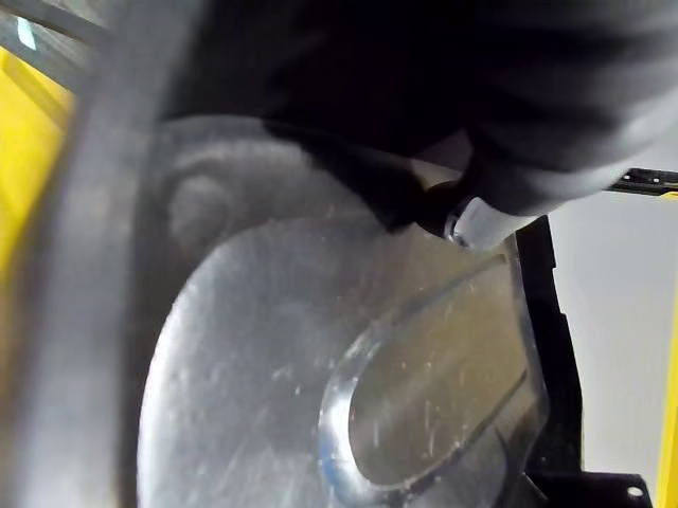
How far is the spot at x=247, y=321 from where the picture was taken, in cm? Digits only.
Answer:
7.1
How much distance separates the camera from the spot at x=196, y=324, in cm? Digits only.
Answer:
6.5
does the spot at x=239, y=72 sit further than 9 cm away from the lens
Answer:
nope
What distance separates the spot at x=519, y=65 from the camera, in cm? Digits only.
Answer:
4.5
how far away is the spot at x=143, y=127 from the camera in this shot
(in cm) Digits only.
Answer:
6.1
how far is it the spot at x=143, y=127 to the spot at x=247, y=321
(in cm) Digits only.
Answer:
4.2
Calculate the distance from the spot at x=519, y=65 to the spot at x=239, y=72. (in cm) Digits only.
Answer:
4.9
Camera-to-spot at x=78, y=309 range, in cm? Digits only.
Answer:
5.4
